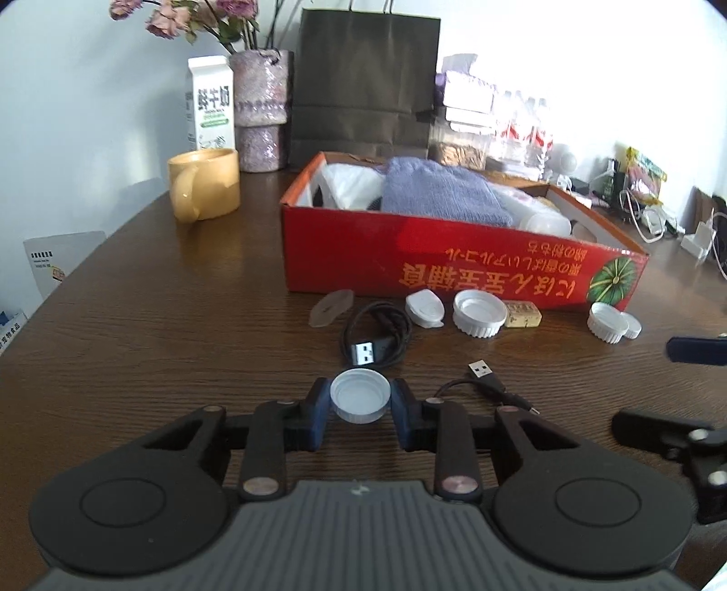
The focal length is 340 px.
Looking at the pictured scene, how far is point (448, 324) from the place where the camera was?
0.801ft

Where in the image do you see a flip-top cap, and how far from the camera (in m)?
(425, 308), 0.237 m

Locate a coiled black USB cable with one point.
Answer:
(376, 334)

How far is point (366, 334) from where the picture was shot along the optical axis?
0.23 meters

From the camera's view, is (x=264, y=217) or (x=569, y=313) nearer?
(x=569, y=313)

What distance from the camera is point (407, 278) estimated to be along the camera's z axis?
25.1 cm

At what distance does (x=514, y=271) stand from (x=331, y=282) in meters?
0.14

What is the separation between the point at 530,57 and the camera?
0.55m

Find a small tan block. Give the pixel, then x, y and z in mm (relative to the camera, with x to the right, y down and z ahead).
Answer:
(522,313), at (125, 8, 243)

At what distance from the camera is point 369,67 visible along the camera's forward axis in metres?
0.50

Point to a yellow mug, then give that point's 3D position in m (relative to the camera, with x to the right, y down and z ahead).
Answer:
(204, 191), at (-0.187, -0.134, 0.360)

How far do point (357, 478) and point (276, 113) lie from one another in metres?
0.59

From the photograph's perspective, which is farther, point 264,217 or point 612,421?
point 264,217

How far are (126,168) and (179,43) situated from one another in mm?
332

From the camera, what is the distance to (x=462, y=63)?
50.0 centimetres

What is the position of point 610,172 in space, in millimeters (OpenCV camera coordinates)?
(661, -349, 672)

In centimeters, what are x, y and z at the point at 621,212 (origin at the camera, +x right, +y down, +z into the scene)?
(65.9, -23.1, 65.2)

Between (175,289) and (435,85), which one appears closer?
(175,289)

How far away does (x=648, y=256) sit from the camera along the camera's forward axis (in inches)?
9.09

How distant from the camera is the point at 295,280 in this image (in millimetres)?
254

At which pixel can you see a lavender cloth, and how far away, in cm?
(435, 193), 25.2 cm

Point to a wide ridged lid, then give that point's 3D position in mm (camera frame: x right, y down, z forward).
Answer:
(479, 313), at (87, 7, 240)

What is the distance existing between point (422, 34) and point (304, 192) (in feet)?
1.47
